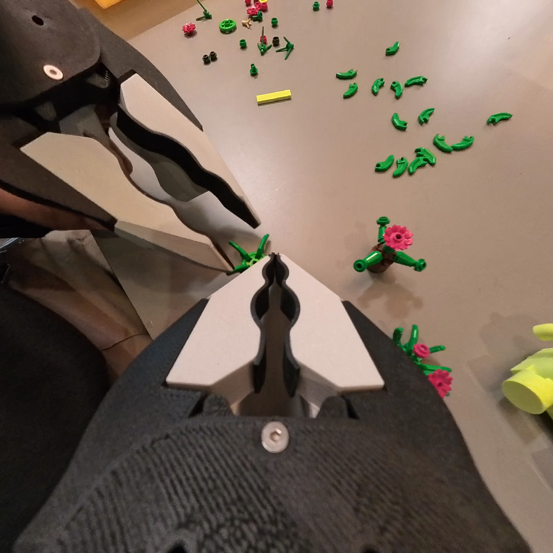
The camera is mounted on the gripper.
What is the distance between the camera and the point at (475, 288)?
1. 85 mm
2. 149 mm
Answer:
2.
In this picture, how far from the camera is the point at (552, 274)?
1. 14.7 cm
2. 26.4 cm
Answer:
1.
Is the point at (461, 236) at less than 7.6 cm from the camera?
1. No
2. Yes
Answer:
1.
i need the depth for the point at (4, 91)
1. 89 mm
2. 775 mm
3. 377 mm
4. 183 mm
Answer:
1.
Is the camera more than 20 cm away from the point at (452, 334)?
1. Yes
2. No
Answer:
2.
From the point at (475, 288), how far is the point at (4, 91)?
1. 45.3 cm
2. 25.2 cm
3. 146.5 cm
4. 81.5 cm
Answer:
2.
